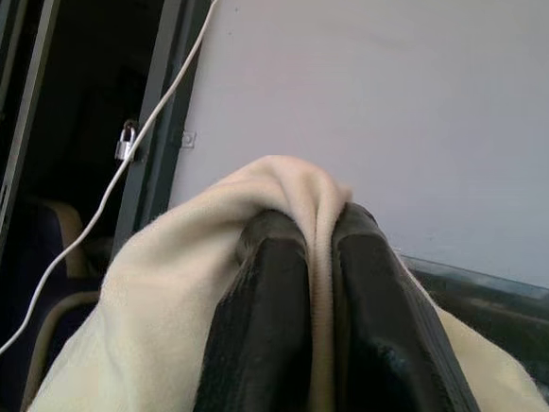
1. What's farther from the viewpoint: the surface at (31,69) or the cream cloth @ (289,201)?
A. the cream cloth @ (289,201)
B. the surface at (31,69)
B. the surface at (31,69)
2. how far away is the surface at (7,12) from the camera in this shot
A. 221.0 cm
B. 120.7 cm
B. 120.7 cm
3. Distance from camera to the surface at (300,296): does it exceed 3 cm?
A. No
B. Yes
B. Yes
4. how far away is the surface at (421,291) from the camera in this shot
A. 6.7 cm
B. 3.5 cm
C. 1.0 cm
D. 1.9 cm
A. 6.7 cm
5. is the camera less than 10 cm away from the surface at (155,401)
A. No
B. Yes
B. Yes
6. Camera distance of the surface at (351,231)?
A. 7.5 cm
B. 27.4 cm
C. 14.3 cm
A. 7.5 cm
